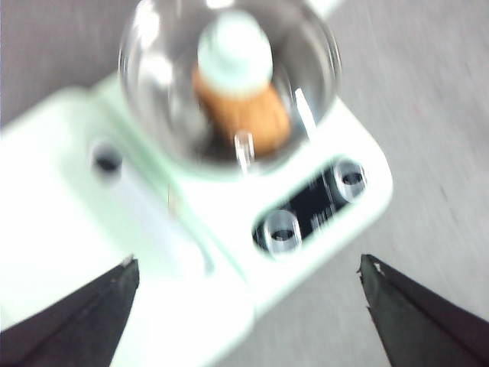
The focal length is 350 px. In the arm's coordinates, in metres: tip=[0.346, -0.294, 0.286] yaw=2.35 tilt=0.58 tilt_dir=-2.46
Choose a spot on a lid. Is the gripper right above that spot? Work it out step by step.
Lid: at (230, 80)
Spot straight below the gripper: (239, 264)
Offset right in the image ≈ -0.008 m
Offset up in the image ≈ 0.115 m
Image right, in the arm's axes = (cos(yaw), sin(yaw)) = (cos(2.35), sin(2.35)) = (-0.703, 0.711)
Image up, in the arm's axes = (-sin(yaw), cos(yaw)) = (-0.711, -0.703)
Move = offset right × image right + offset up × image up = -0.008 × (-0.703, 0.711) + 0.115 × (-0.711, -0.703) = (-0.076, -0.087) m
Goal = tip + move = (0.346, -0.294) + (-0.076, -0.087) = (0.270, -0.381) m
Distance to move = √((-0.076)² + (-0.087)²) = 0.116 m
Lined up (within 0.02 m)? 0.116 ≥ 0.02, so no
